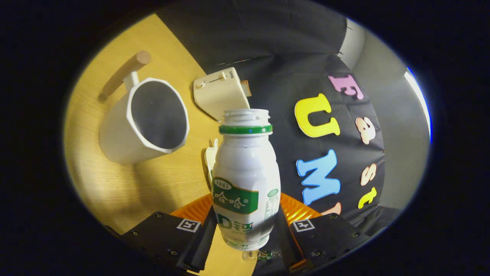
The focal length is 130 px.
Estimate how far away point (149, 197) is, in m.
0.14
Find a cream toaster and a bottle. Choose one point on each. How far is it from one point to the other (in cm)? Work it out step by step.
Cream toaster: at (220, 94), depth ~ 34.9 cm
Bottle: at (245, 180), depth ~ 7.7 cm
Offset in the image plane ~ 21.4 cm
Depth offset = 34.9 - 7.7 = 27.2 cm
Total distance = sqrt(offset in the image plane**2 + depth offset**2) = sqrt(21.4**2 + 27.2**2) = 34.6 cm
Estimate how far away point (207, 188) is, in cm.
34.3
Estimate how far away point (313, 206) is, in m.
0.66
